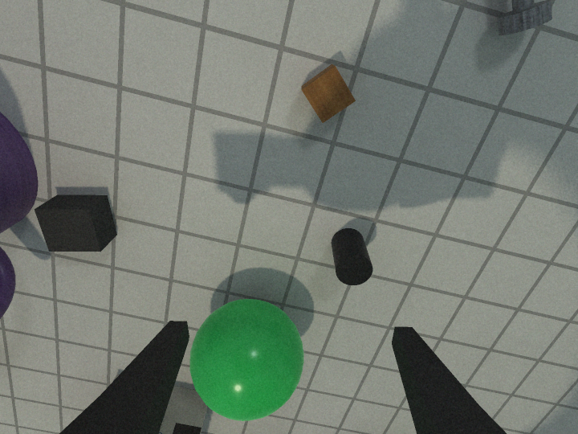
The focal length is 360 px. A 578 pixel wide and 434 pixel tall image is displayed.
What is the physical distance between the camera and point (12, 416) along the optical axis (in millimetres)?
296

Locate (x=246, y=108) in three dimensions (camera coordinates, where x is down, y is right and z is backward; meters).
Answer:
(-0.056, -0.022, -0.181)

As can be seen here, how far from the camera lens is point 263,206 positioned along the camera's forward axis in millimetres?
205

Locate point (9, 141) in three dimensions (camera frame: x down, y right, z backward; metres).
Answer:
(-0.039, -0.144, -0.183)

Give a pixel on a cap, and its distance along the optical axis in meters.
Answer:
(351, 257), 0.184 meters

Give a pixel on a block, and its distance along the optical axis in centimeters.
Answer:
(76, 223), 19.1 centimeters

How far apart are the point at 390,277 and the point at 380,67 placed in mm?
124

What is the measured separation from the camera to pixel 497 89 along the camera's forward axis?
174mm

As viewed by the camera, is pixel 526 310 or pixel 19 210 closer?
pixel 19 210

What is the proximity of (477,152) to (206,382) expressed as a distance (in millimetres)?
186

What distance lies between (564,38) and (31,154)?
275 millimetres

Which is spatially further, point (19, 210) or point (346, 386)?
point (346, 386)

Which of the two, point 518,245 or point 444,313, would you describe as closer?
point 518,245

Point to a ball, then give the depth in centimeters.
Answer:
(246, 359), 18.0 centimeters

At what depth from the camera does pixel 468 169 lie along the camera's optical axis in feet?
0.631

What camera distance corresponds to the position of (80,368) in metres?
0.268

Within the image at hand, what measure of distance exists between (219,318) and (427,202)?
134 mm

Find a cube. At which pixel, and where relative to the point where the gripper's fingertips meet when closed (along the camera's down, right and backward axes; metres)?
[327, 93], offset (-0.100, 0.017, -0.024)

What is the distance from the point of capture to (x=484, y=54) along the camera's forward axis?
0.550 feet

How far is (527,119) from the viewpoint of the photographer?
0.591 ft

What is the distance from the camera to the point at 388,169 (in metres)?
0.193
